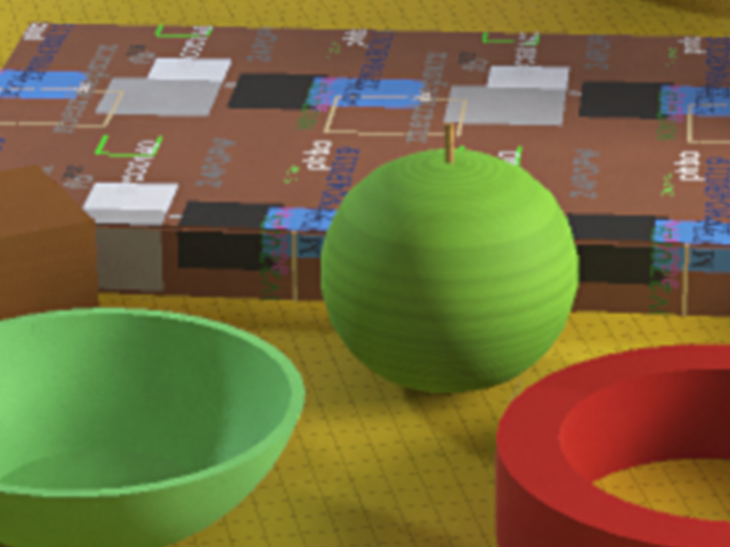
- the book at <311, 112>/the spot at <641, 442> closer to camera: the spot at <641, 442>
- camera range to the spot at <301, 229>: 80.8 cm
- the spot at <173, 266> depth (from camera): 81.6 cm
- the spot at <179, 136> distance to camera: 87.3 cm
